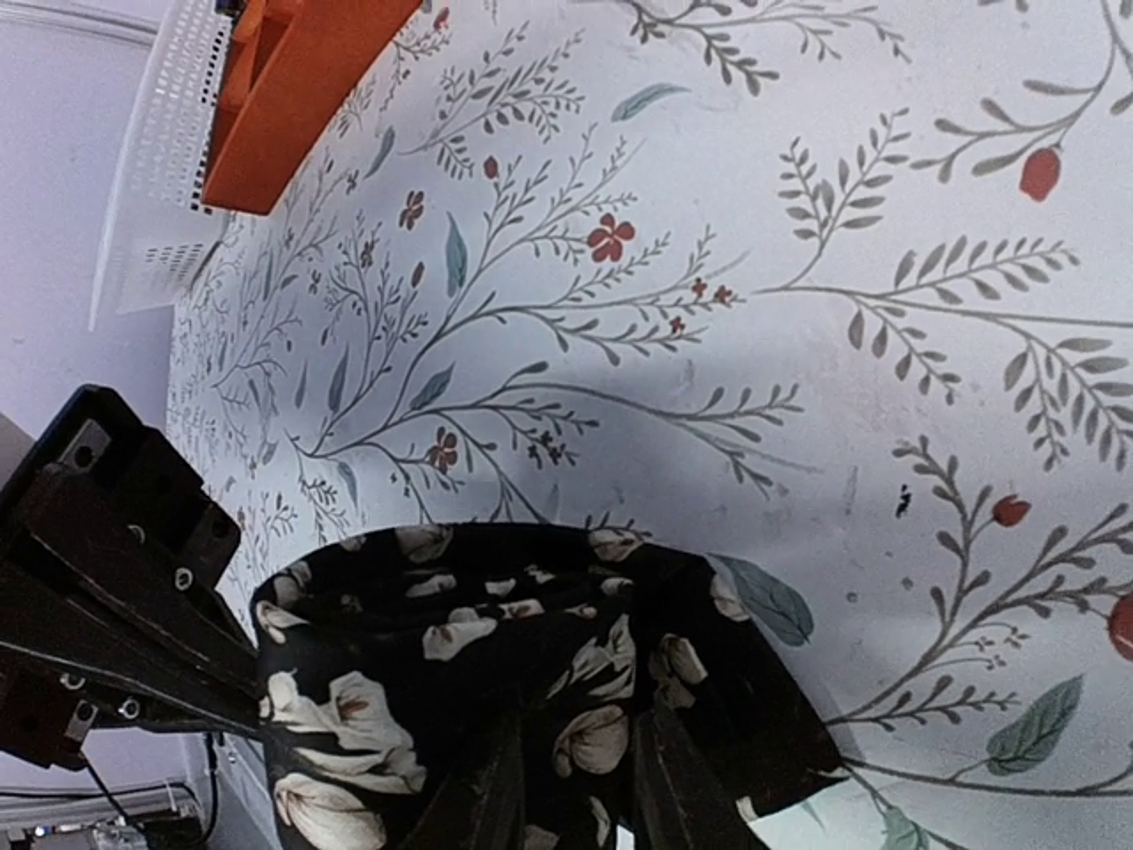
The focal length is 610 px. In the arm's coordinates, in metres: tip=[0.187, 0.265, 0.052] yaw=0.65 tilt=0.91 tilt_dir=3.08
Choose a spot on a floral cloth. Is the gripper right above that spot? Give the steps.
Floral cloth: at (408, 636)
Where the gripper would land: (577, 730)
Error right in the image ≈ -0.004 m
Error up in the image ≈ 0.022 m
Image right, in the arm's axes = (cos(yaw), sin(yaw)) = (cos(0.65), sin(0.65)) = (0.796, 0.605)
Image up, in the arm's axes = (-sin(yaw), cos(yaw)) = (-0.605, 0.796)
Move = error right * image right + error up * image up = -0.004 * (0.796, 0.605) + 0.022 * (-0.605, 0.796) = (-0.016, 0.015) m
Target = tip + move = (0.187, 0.265) + (-0.016, 0.015) = (0.171, 0.280) m
Length of the move = sqrt((-0.016)^2 + 0.015^2) = 0.022 m
Lined up (within 0.02 m)? 0.022 >= 0.02, so no
